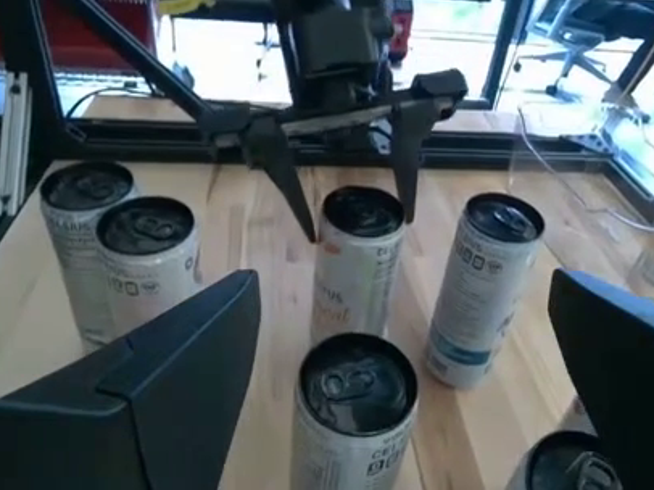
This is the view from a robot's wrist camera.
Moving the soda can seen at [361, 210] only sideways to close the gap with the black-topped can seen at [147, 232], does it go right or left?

left

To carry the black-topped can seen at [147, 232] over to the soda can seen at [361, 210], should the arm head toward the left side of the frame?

no

